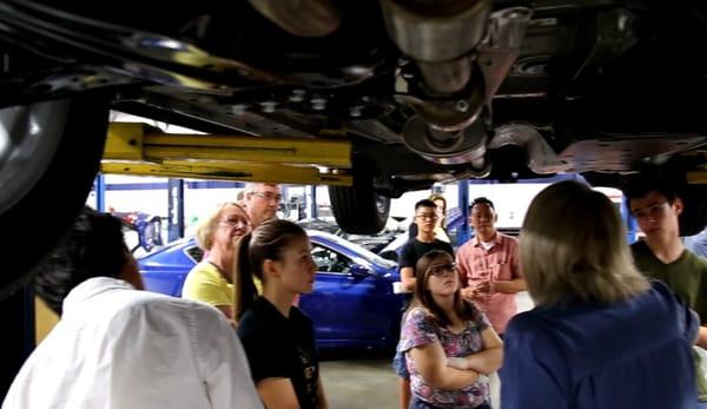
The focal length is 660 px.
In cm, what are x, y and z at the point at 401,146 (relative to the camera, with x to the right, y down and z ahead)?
(17, -20, 232)

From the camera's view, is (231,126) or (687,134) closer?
(687,134)

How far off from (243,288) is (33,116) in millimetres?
797

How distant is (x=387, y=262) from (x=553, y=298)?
13.9ft

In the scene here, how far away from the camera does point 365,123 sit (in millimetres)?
1644

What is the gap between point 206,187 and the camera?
13156mm

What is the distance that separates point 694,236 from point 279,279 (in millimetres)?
2448

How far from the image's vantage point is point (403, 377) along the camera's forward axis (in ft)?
9.07

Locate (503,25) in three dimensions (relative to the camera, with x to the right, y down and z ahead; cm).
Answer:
(21, -25, 90)

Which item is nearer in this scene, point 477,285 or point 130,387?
point 130,387

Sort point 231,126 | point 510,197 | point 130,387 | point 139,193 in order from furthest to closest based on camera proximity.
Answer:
point 139,193
point 510,197
point 231,126
point 130,387

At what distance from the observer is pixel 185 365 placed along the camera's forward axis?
1200mm

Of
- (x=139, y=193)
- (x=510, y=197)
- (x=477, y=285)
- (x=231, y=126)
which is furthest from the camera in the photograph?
(x=139, y=193)

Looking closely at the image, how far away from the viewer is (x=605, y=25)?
1.06 meters

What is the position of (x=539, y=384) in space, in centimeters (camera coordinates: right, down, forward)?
(32, 31, 114)

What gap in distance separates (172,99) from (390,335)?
3962mm

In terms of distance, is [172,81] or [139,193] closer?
[172,81]

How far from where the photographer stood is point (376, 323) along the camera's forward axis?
5039mm

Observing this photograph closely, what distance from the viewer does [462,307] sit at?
101 inches

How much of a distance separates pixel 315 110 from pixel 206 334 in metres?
0.47

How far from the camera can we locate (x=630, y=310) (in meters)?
1.21

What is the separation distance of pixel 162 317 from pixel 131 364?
0.32 feet

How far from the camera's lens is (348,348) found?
5.35 m
